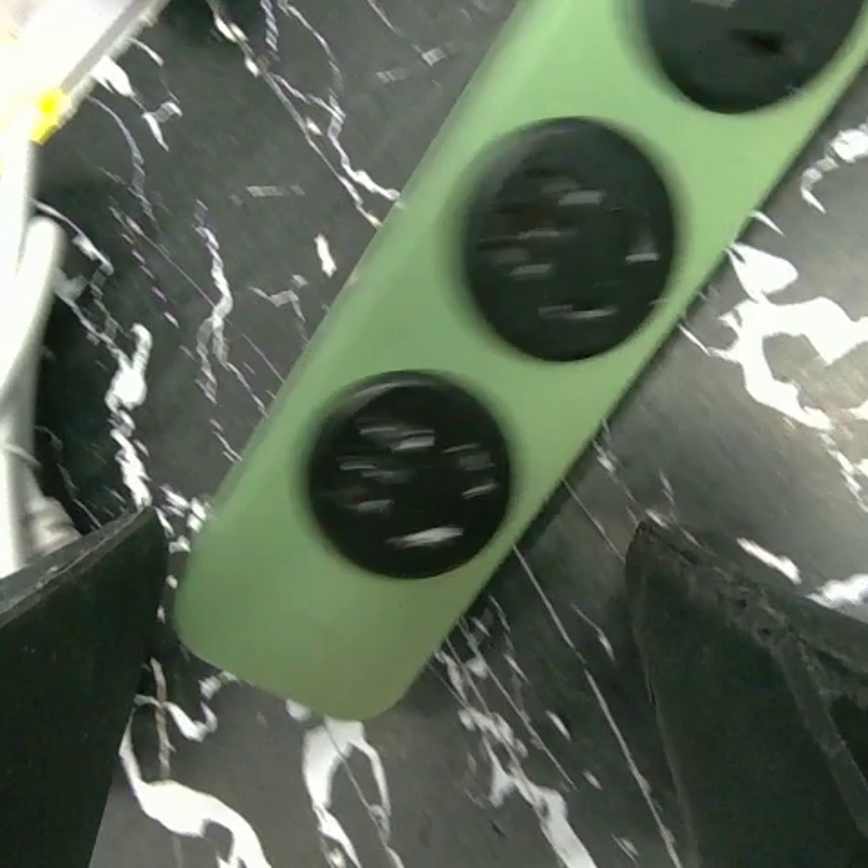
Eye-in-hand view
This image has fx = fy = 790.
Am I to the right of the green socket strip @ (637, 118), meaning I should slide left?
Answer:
no
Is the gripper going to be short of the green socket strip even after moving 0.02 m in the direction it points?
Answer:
yes
